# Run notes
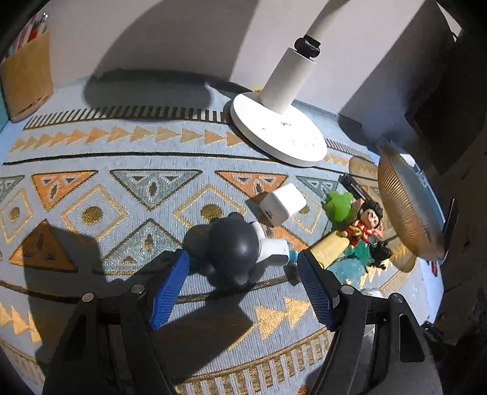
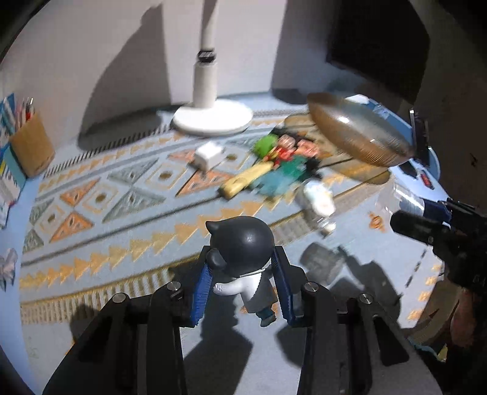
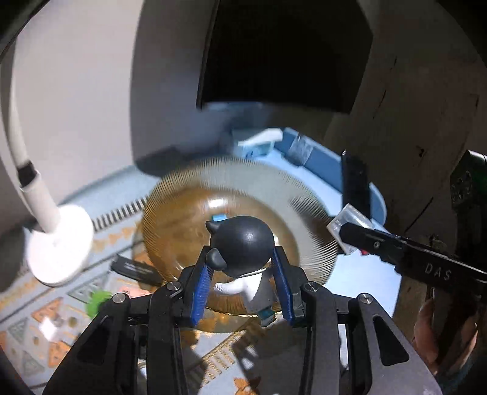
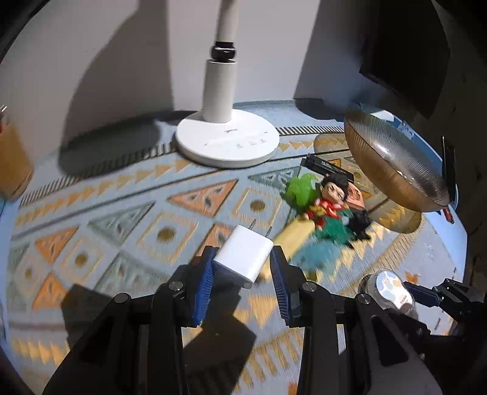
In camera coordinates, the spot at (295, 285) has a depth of 79 mm.
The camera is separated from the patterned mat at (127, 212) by 172 mm.
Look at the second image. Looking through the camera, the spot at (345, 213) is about 225 mm away.
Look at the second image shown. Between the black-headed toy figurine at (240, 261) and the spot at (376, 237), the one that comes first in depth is the black-headed toy figurine at (240, 261).
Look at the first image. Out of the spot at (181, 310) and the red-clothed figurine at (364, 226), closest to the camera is the spot at (181, 310).
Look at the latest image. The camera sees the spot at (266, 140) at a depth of 257 mm.
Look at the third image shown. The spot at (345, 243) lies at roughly 136 mm from the camera.
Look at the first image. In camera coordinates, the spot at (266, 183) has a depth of 192 mm.
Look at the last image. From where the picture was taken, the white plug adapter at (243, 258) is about 100 mm away.
